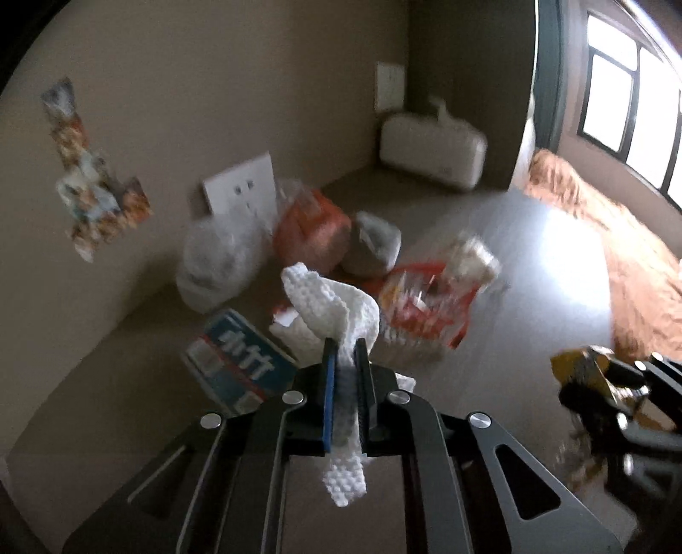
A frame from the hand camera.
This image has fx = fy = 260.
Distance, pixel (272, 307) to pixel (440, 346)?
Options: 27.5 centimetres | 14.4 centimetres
14.4 centimetres
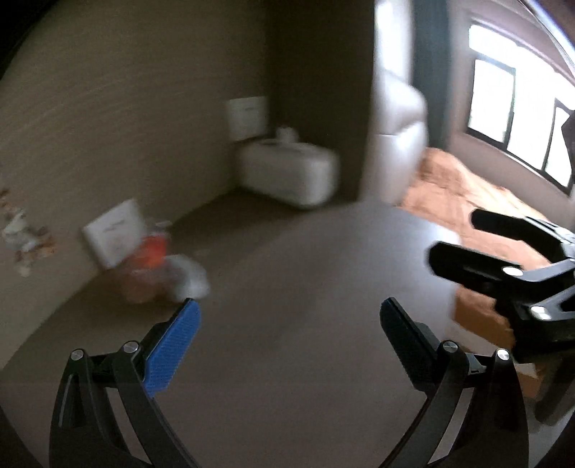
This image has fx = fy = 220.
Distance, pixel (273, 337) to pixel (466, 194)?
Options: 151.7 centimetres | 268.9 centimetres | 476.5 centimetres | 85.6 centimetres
151.7 centimetres
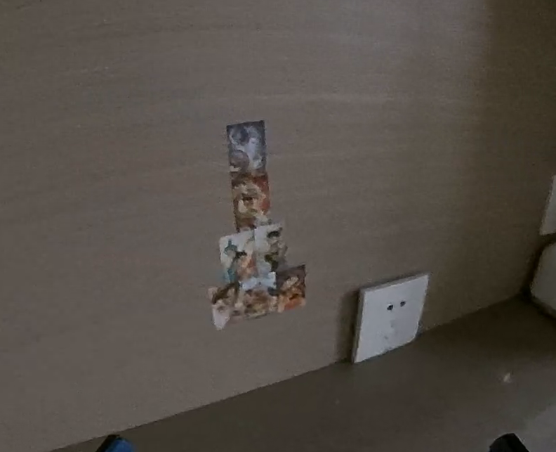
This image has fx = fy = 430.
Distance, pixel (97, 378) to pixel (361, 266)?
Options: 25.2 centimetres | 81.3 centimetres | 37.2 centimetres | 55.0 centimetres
25.2 centimetres
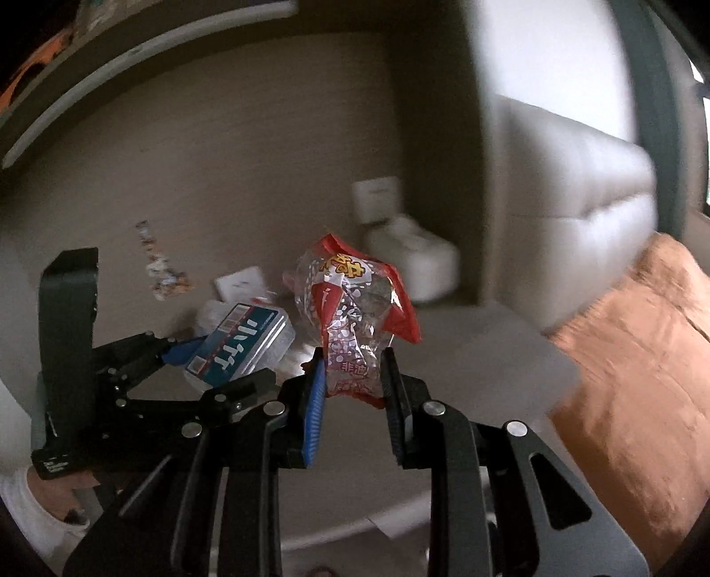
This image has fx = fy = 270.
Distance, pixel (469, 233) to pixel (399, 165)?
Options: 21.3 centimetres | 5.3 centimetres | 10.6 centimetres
21.3 centimetres
